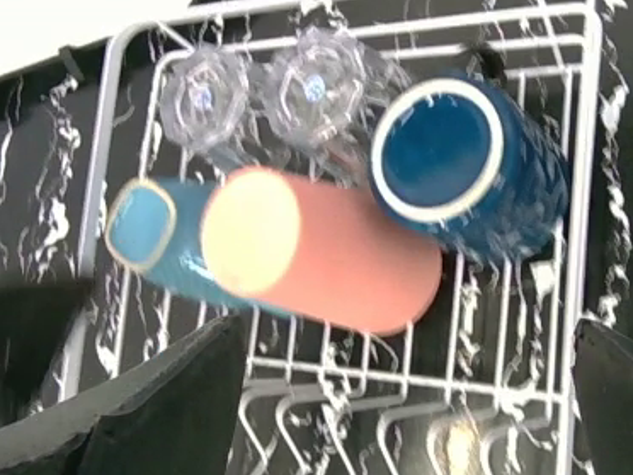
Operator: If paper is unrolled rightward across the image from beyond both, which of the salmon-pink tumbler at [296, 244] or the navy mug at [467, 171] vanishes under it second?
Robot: The navy mug.
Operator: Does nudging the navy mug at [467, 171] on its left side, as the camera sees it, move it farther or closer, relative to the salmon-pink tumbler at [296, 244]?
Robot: Farther.
